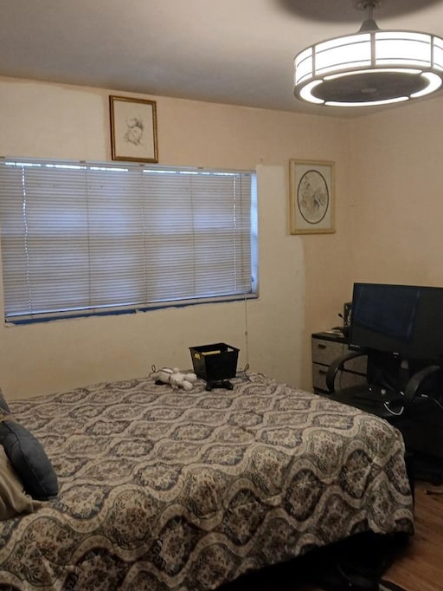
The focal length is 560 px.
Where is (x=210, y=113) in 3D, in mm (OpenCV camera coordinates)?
(-77, -1285, 3954)

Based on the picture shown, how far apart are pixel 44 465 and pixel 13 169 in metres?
1.98

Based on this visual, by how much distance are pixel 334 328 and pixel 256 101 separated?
192 cm

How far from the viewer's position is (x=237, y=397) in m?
3.14

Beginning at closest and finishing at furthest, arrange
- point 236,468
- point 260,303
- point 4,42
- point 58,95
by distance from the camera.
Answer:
point 236,468, point 4,42, point 58,95, point 260,303

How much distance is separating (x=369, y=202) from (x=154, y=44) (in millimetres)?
2445

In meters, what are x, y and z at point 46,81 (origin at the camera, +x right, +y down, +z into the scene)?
(-1.04, -1.27, 3.32)

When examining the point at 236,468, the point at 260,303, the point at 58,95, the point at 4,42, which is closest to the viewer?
the point at 236,468

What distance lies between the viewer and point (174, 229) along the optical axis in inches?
154

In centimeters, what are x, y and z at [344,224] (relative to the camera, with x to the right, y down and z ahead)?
(104, -59, 471)

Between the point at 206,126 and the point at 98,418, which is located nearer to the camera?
the point at 98,418

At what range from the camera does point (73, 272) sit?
355cm

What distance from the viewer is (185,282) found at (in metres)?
4.00

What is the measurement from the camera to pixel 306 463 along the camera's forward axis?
7.86ft

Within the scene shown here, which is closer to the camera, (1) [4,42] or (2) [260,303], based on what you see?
(1) [4,42]

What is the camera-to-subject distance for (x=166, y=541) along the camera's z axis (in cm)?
204

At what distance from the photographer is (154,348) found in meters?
3.84

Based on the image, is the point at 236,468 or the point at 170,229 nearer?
the point at 236,468

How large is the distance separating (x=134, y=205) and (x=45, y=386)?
1.29 metres

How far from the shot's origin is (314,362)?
4529 mm

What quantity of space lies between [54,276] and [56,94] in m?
1.10

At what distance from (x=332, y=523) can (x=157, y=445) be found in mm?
829

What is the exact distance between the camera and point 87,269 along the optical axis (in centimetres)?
360
